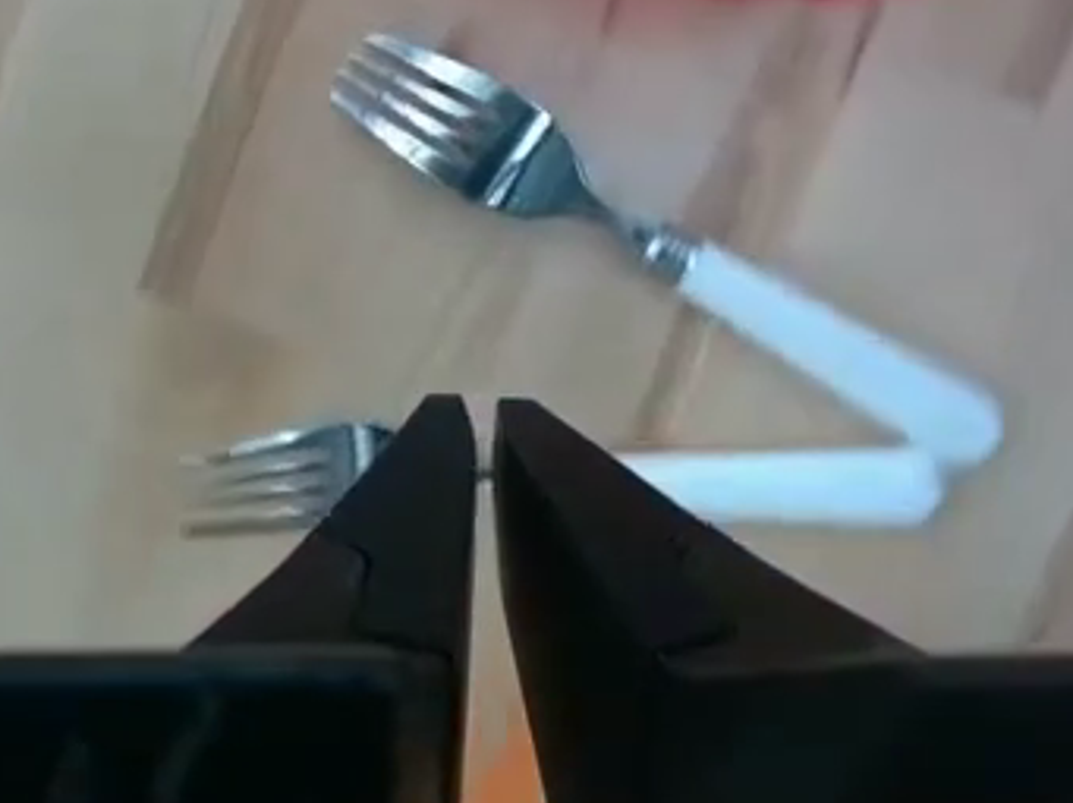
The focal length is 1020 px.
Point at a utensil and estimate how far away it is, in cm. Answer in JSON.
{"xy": [438, 111], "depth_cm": 21.5}
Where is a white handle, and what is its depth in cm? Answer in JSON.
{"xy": [895, 388], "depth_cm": 22.7}
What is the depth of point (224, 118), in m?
0.224
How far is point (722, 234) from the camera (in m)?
0.227
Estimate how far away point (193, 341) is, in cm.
22.8
